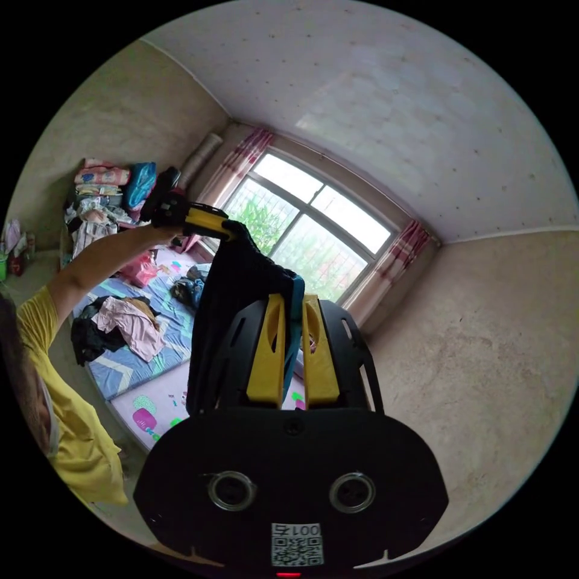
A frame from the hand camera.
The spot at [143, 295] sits 3.7 feet from the camera.
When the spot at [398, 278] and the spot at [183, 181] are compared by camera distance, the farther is the spot at [183, 181].
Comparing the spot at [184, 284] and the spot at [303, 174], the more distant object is the spot at [303, 174].
